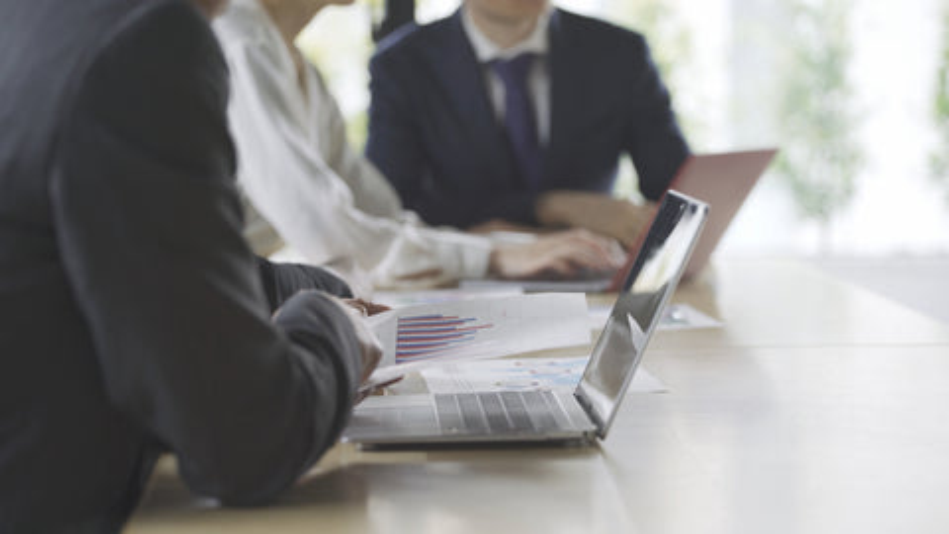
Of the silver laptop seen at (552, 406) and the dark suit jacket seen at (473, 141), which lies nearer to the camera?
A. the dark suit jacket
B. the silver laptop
B
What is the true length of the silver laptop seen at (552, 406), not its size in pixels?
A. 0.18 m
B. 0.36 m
B
